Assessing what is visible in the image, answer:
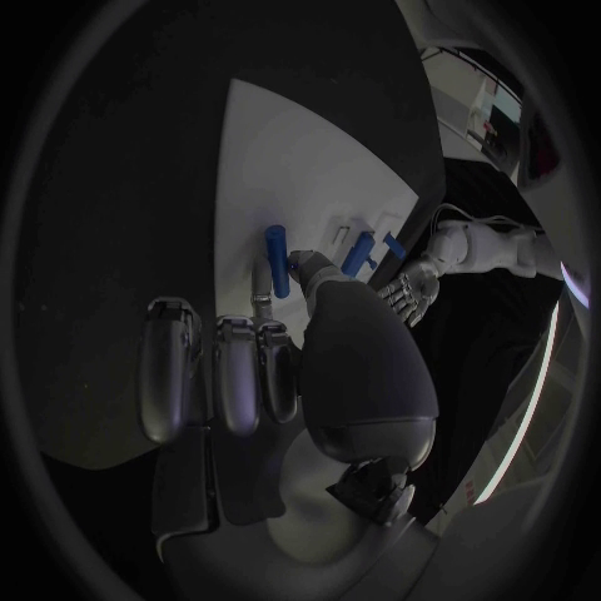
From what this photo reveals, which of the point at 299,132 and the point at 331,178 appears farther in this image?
the point at 331,178

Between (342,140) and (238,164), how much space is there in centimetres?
8.7

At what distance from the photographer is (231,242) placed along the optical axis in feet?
0.371

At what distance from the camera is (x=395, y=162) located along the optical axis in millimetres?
169

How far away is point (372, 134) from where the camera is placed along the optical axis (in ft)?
0.402

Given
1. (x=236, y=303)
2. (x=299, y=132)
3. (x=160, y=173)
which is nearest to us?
(x=160, y=173)

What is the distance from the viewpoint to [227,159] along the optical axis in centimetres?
7.7

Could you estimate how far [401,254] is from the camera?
25.7cm

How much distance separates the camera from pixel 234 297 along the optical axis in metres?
0.150

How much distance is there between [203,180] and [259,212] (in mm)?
44

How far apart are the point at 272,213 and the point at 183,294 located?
0.086 meters

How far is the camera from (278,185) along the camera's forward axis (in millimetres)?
108

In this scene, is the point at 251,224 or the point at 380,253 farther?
the point at 380,253

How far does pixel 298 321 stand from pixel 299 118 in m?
0.225

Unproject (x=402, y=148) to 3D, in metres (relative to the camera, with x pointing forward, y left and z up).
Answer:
(0.160, -0.138, 0.159)

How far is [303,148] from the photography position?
99 millimetres

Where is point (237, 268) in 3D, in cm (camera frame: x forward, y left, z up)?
(13.1, 4.8, 2.1)

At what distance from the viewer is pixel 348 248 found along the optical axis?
0.224 meters

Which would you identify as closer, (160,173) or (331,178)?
(160,173)

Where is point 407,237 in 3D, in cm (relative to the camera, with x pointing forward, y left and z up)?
(44.5, -34.3, 15.7)

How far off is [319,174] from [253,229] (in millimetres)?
64

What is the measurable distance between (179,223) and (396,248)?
11.86 inches

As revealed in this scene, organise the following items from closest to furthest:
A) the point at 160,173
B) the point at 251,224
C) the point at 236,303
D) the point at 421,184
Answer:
the point at 160,173, the point at 251,224, the point at 236,303, the point at 421,184
